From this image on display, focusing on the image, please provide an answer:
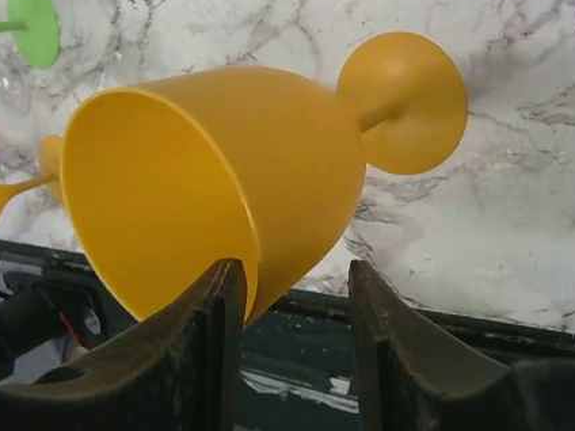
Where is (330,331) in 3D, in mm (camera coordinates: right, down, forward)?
(30, 79, 367)

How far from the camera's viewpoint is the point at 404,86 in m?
0.266

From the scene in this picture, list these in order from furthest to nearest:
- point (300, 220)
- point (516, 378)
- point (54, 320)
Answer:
1. point (54, 320)
2. point (300, 220)
3. point (516, 378)

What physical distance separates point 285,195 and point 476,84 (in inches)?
5.94

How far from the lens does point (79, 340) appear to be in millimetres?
607

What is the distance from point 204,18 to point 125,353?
294 millimetres

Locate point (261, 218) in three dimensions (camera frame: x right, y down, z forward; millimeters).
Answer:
(-6, 1, 133)

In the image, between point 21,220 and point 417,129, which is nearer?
point 417,129

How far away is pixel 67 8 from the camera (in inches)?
16.46

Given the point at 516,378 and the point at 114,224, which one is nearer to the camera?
the point at 516,378

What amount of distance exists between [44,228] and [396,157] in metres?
0.432

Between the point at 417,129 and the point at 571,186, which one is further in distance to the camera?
the point at 417,129

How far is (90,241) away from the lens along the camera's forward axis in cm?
18.6

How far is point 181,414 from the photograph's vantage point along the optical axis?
7.9 centimetres

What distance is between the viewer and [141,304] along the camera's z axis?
0.180m

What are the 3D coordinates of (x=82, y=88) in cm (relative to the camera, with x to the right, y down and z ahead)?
(-16.9, -10.5, 44.4)

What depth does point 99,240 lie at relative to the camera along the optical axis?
0.614 ft

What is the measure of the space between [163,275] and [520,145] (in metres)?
0.172

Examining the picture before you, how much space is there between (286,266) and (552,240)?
0.165m

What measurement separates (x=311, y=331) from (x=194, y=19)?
225 millimetres

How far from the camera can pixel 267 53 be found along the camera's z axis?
316mm

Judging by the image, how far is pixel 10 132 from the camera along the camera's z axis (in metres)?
0.547

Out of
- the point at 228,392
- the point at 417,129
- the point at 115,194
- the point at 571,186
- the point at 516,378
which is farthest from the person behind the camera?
the point at 417,129
